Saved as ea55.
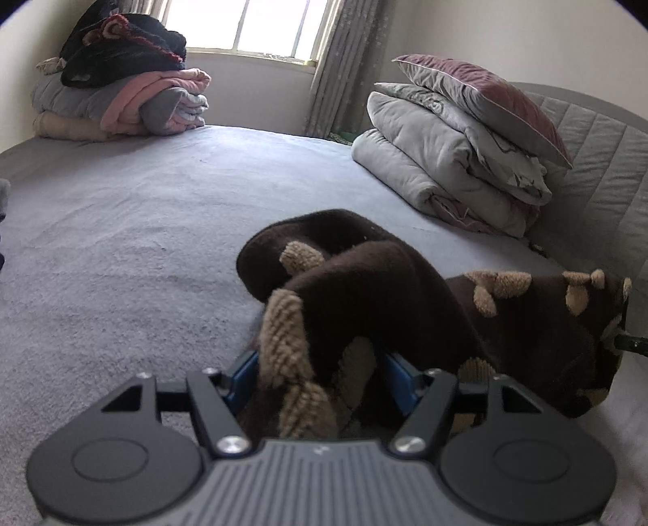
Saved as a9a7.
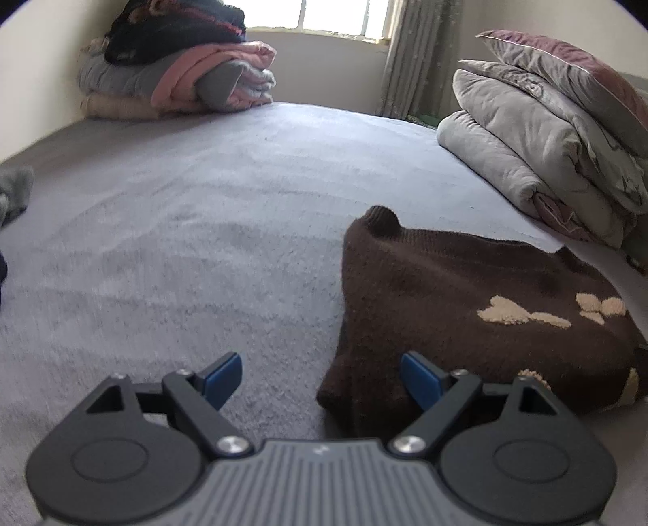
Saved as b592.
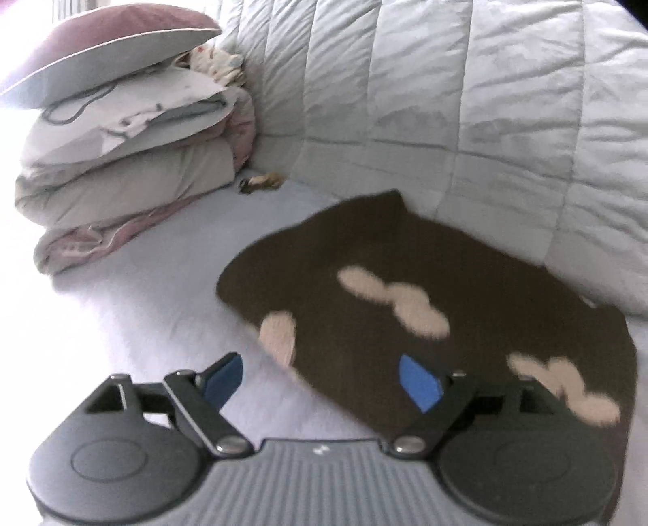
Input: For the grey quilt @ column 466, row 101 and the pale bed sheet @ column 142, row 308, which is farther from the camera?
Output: pale bed sheet
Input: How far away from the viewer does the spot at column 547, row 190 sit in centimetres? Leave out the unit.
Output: 23.9
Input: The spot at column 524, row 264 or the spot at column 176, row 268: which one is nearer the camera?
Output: spot at column 524, row 264
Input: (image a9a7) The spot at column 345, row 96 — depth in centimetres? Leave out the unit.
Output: 193.1
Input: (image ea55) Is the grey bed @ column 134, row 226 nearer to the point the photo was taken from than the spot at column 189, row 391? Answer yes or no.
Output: No
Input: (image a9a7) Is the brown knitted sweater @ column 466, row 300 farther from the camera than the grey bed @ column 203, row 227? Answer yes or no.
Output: No
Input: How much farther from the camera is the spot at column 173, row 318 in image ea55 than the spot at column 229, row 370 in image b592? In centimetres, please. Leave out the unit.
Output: 14.3
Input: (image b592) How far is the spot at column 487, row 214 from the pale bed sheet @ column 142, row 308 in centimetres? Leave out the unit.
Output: 41.5
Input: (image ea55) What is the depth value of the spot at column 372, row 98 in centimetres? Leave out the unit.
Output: 98.2
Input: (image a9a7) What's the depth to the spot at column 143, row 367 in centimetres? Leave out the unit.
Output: 16.7
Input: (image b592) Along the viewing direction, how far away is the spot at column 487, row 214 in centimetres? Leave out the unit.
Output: 30.1
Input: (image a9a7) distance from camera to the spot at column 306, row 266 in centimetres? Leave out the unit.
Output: 27.5
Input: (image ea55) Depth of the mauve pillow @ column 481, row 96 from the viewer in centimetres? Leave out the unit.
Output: 49.7
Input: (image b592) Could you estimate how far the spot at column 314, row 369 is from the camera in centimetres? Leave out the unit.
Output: 20.7
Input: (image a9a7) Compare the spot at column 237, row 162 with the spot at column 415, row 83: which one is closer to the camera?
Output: spot at column 237, row 162
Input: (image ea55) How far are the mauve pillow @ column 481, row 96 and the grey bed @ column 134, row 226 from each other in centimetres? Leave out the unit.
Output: 71.0
